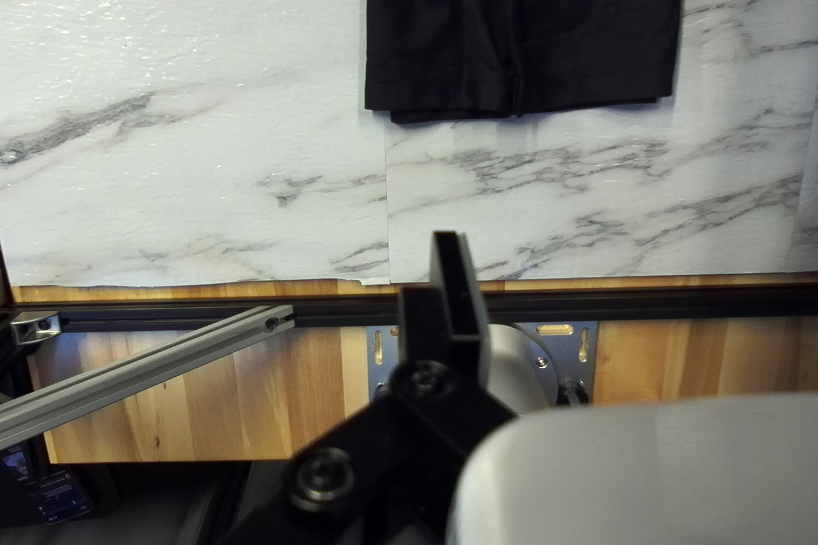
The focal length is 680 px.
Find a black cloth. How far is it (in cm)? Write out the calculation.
Position in the image: (522, 13)
Edge pixels: (367, 8), (679, 8)
Size in pixels = 679 - 367 = 312 px
Real size ≈ 20.8 cm
Distance from the camera = focal length * real size / size in pixels = 680 * 20.8 / 312 = 45.3 cm
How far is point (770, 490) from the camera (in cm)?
6.9
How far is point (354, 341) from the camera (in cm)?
56.5
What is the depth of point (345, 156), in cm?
50.8
